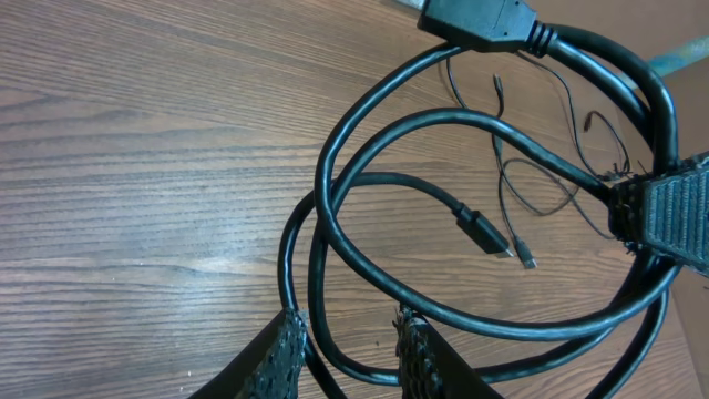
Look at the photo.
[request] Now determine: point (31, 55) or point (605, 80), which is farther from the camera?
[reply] point (31, 55)
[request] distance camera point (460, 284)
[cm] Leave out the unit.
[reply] 42.6
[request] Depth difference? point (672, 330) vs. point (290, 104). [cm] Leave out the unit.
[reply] 31.7
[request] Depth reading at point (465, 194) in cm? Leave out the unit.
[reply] 47.4
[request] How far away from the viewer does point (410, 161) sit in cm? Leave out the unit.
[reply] 43.7
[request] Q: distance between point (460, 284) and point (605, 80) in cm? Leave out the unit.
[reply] 35.7
